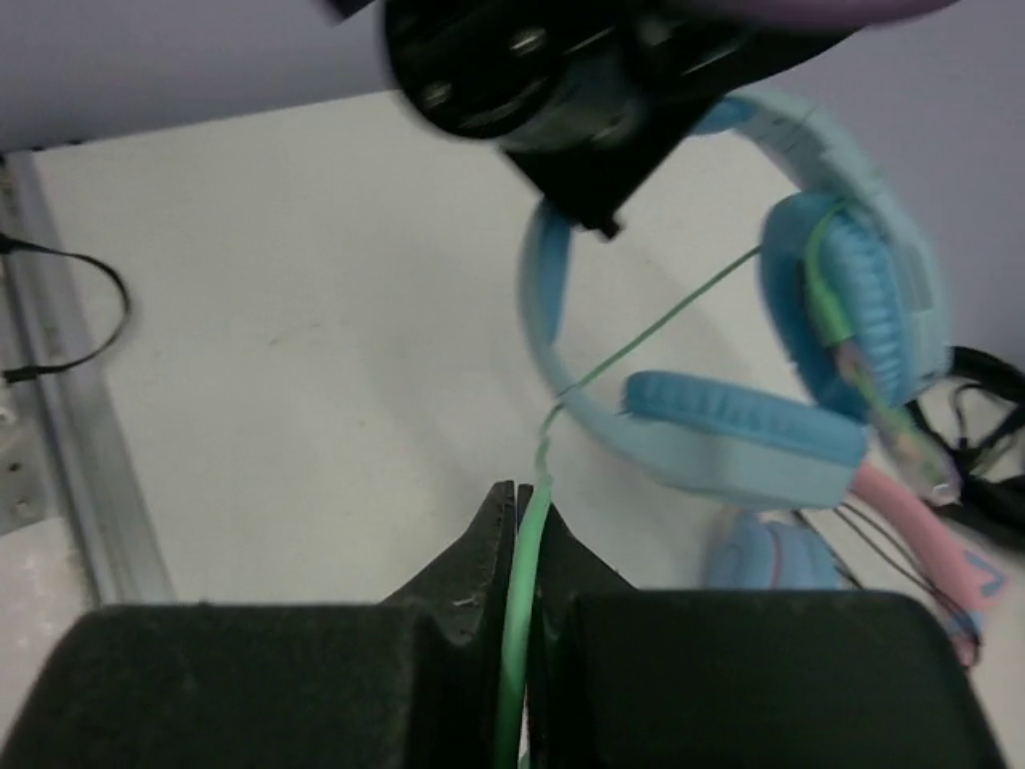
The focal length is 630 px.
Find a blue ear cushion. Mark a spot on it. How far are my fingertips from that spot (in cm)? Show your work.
Where the fingertips would meet: pixel (512, 488), depth ≈ 14.9 cm
Blue ear cushion: pixel (667, 396), depth ≈ 28.5 cm
Forward = object depth - fingertip depth = 28.5 - 14.9 = 13.6 cm
Right of the fingertips ≈ 6.8 cm
Down from the fingertips ≈ -2.0 cm
Distance = √(forward² + right² + down²) = √(13.6² + 6.8² + (-2.0)²) = 15.3 cm
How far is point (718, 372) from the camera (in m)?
0.540
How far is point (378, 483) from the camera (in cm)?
43.3
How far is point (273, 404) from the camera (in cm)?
44.8
